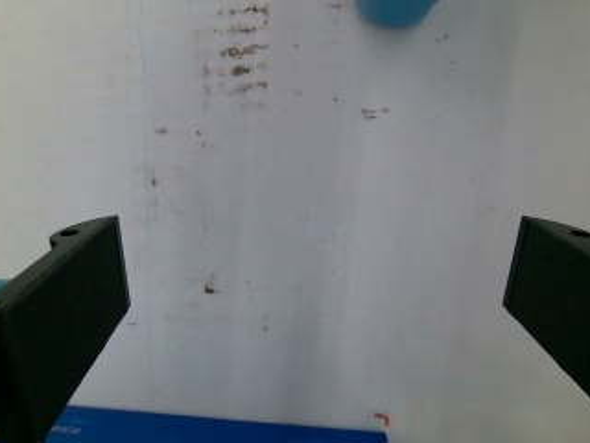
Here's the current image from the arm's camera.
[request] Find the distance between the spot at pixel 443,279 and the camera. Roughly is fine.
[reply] roughly 0.24m
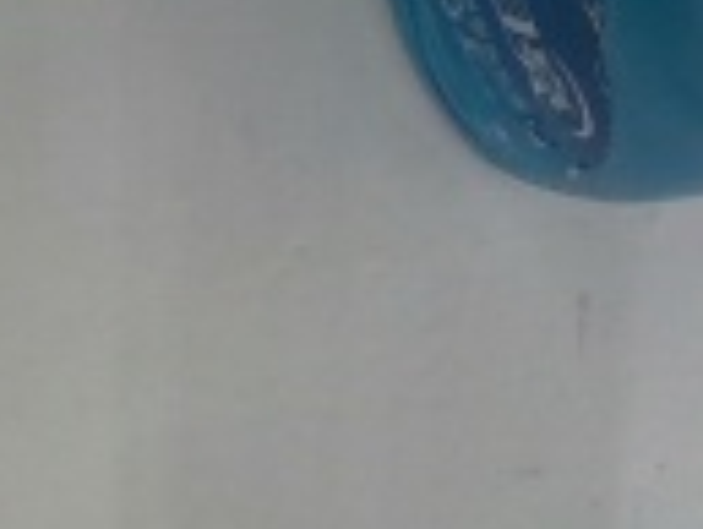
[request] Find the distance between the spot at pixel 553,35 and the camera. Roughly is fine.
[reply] roughly 0.20m
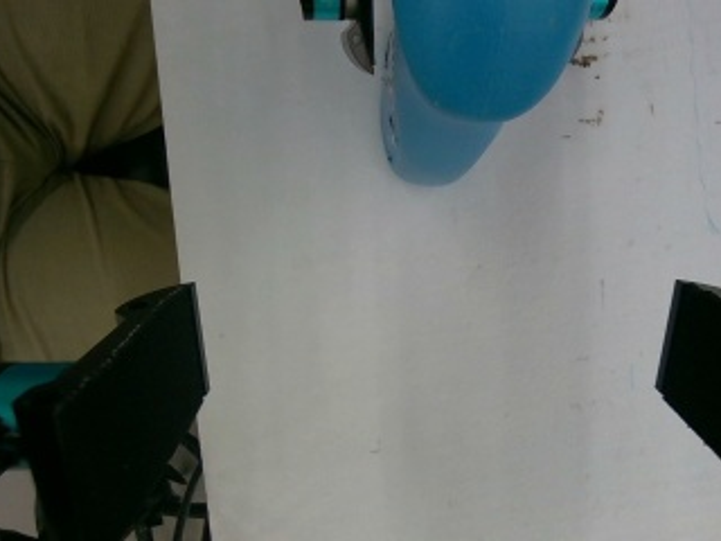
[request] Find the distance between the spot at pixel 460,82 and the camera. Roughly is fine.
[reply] roughly 0.12m
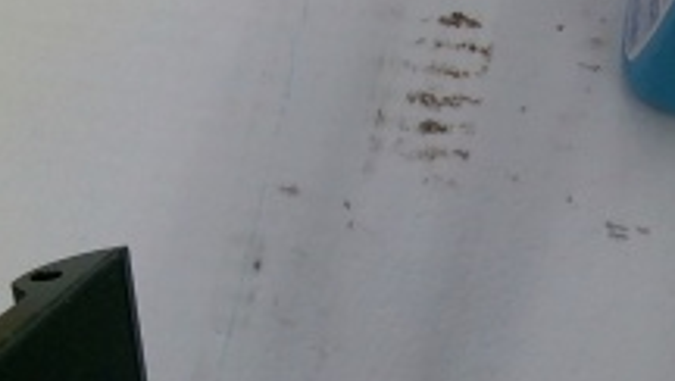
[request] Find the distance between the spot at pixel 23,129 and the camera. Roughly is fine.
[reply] roughly 0.30m
